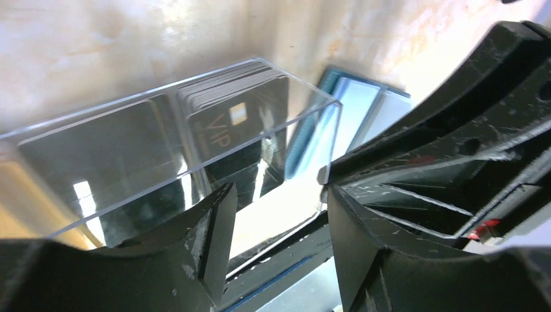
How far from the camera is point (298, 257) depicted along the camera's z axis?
39.8 cm

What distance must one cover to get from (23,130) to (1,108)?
0.011 metres

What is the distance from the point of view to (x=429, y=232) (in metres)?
0.162

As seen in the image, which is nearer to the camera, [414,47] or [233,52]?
[233,52]

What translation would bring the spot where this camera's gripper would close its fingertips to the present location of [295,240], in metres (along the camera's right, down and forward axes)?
(0.020, 0.090, 0.215)

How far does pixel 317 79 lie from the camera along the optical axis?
0.692ft

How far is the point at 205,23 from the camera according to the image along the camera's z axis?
13.5 cm

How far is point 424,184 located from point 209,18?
0.140 metres

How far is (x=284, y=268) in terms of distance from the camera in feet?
1.271

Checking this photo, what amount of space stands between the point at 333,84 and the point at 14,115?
0.185 m

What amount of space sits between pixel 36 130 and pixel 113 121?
0.093 ft

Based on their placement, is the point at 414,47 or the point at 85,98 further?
the point at 414,47

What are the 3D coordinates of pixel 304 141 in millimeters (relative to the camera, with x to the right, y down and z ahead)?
(20, -12, 237)

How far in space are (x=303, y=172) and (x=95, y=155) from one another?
16.7 centimetres

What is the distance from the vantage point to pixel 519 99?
0.113m

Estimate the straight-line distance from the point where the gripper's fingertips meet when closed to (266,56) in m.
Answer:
0.082

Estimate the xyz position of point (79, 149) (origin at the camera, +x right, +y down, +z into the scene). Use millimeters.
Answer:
(-90, -3, 124)

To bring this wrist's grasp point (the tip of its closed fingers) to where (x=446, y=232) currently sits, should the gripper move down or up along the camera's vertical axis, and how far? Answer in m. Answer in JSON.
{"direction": "down", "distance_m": 0.024}

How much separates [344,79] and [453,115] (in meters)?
0.090

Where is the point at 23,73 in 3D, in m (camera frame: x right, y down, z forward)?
(-0.095, -0.031, 0.103)

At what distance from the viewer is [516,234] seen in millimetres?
143

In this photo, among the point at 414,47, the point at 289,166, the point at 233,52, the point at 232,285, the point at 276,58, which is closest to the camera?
the point at 233,52

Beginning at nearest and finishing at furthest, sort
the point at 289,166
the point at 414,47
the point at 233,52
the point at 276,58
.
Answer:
the point at 233,52 < the point at 276,58 < the point at 289,166 < the point at 414,47

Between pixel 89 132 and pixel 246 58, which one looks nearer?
pixel 89 132

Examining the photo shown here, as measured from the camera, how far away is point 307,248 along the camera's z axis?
0.398 meters

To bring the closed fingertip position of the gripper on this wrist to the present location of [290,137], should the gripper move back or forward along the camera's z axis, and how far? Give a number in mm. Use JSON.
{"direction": "forward", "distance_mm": 81}

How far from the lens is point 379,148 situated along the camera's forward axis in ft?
0.525
